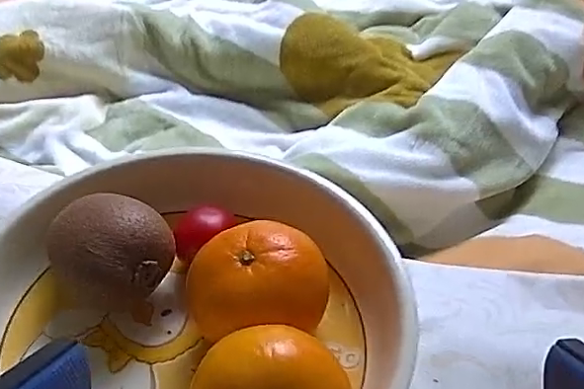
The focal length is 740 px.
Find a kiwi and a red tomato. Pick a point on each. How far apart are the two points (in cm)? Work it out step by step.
Kiwi: at (112, 249), depth ≈ 30.0 cm
Red tomato: at (200, 222), depth ≈ 32.7 cm
Gap in the image plane ≈ 3.5 cm
Depth gap = 32.7 - 30.0 = 2.7 cm
Straight-line distance = √(gap in the image plane² + depth gap²) = √(3.5² + 2.7²) = 4.4 cm
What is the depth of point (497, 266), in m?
0.525
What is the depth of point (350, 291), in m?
0.317
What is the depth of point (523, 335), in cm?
31.5
